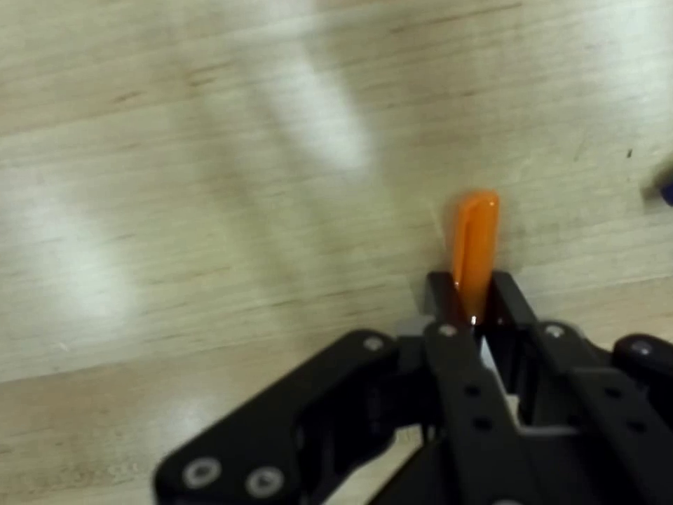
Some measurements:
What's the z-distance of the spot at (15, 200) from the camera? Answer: The depth of the spot at (15, 200) is 169 mm.
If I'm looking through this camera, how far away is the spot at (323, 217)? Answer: The distance between the lens and the spot at (323, 217) is 161 mm.
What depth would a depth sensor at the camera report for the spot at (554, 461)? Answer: The spot at (554, 461) appears at a camera distance of 84 mm.
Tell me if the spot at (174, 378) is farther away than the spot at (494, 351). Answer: Yes.
